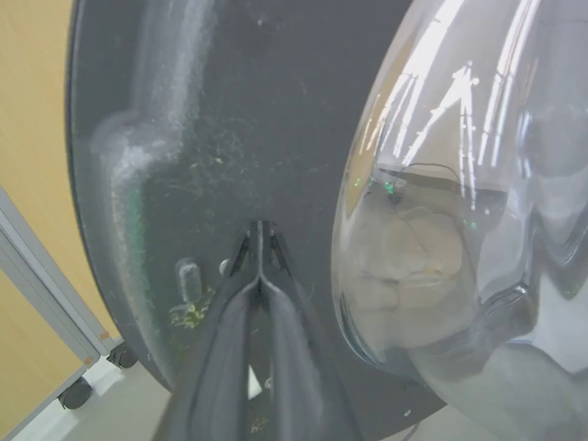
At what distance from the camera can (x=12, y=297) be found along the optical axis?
0.460 m

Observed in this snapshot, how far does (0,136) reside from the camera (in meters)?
0.397

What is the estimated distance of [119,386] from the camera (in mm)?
632

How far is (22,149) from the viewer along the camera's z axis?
418mm

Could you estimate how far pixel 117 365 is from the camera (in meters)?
0.640

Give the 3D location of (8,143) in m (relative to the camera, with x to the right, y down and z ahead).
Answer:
(-0.438, -0.119, 0.404)

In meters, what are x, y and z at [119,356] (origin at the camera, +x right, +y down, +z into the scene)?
(-0.386, 0.302, 0.628)

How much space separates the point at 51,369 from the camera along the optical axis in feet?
1.773

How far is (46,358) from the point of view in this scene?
527mm

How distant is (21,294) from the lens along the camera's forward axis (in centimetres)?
46.8

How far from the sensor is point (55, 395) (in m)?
0.566
